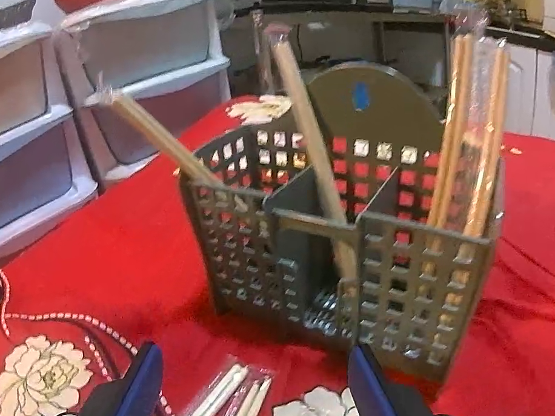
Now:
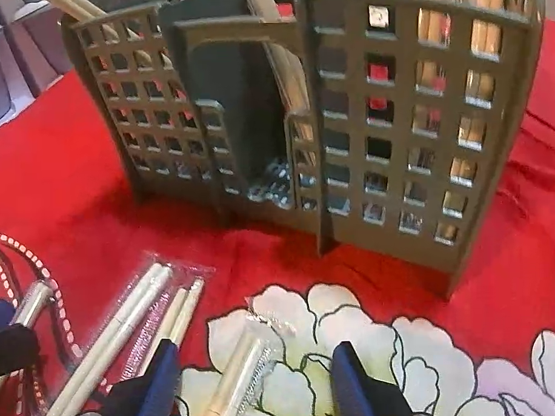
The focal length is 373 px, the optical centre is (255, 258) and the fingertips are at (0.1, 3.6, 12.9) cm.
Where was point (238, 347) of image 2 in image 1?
out of view
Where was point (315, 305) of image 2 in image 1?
[346, 401]
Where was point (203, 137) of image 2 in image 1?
[279, 281]
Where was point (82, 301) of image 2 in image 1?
[176, 385]
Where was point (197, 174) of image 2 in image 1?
[269, 303]
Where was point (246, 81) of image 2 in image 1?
[309, 242]
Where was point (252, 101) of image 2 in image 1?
[312, 256]
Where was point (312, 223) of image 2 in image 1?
[347, 345]
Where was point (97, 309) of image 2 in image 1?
[189, 392]
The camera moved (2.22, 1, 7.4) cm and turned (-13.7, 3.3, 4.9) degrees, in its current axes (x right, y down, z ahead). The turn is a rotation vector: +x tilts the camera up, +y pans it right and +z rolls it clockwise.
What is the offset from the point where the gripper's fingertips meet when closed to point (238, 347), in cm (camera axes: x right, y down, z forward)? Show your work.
Match in image 1: out of view, so can't triangulate
Estimated depth ≈ 13.5 cm
Right of the camera = (x − centre x) × depth ÷ focal length = (238 − 255) × 13.5 ÷ 373 = -0.6 cm
Down from the camera = (y − centre y) × depth ÷ focal length = (347 − 258) × 13.5 ÷ 373 = 3.2 cm
Offset = (right, down, depth) − fingertips = (-0.6, 3.2, 13.5) − (0.1, 3.6, 12.9) = (-0.7, -0.4, 0.6) cm
Would closing now pinch that exact spot? maybe
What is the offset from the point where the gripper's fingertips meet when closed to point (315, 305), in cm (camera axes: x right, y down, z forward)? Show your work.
Match in image 1: (346, 401)
Lens distortion: too large to triangulate
Estimated depth ≈ 14.1 cm
Right of the camera = (x − centre x) × depth ÷ focal length = (315 − 255) × 14.1 ÷ 373 = 2.3 cm
Down from the camera = (y − centre y) × depth ÷ focal length = (305 − 258) × 14.1 ÷ 373 = 1.8 cm
Offset = (right, down, depth) − fingertips = (2.3, 1.8, 14.1) − (0.1, 3.6, 12.9) = (2.2, -1.8, 1.2) cm
Would closing now pinch that exact spot? no
